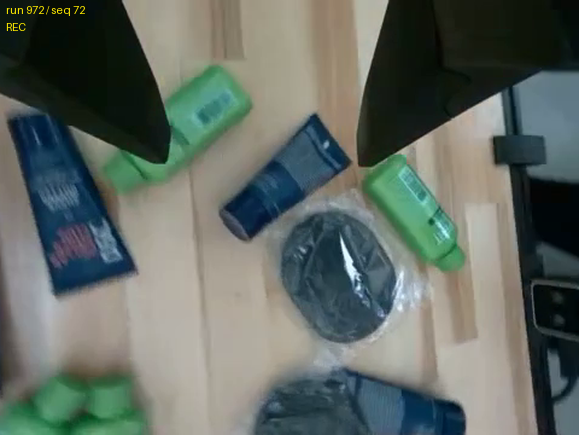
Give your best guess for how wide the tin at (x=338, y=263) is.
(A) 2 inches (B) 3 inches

(B)

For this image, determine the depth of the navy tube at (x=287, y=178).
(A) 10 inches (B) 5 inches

(A)

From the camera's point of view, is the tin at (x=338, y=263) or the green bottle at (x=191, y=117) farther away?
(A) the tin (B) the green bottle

(A)

